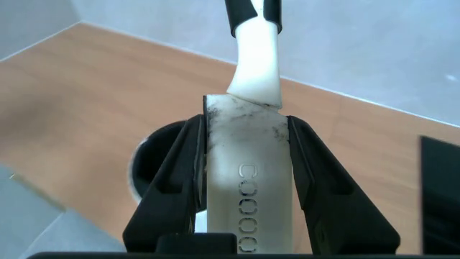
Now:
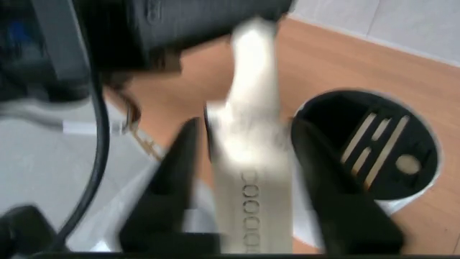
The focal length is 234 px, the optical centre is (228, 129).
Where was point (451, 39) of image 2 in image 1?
[303, 67]
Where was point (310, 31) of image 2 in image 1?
[205, 61]
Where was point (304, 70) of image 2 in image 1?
[197, 98]
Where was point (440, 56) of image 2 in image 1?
[301, 80]
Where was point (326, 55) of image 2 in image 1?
[217, 83]
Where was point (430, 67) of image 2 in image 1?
[295, 88]
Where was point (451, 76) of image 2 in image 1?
[309, 95]
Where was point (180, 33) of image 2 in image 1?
out of view
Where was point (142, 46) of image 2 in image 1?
out of view
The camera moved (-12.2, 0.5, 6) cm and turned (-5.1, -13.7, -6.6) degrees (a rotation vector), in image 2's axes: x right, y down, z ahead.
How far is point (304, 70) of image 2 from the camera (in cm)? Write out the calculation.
In image 1: (197, 98)
Lens distortion: small
With the camera's turn undone = (197, 98) rotated by (5.1, 13.7, 6.6) degrees = (258, 76)
Parallax in x = 258 - 304 = -46 px
Pixels from centre = 258 - 228 = 30 px
Depth = (focal length × move right - pixels from centre × move ahead) / parallax = (234 × (-12.2) - 30 × 6) / (-46) = (-2854.8 - 180) / (-46) = -3034.8 / (-46) = 66.0 cm
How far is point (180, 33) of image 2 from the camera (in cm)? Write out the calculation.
In image 1: out of view, so can't triangulate
Estimated depth ≈ 13.3 cm
